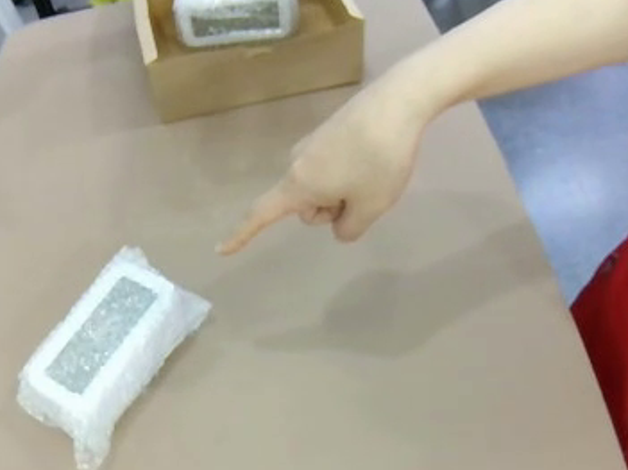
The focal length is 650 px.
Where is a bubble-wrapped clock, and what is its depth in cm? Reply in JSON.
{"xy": [106, 351], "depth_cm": 50.3}
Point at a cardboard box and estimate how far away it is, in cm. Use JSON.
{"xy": [249, 63], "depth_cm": 67.1}
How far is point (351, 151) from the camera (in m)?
0.416
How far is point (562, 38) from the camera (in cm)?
39.4
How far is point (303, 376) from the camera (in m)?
0.543
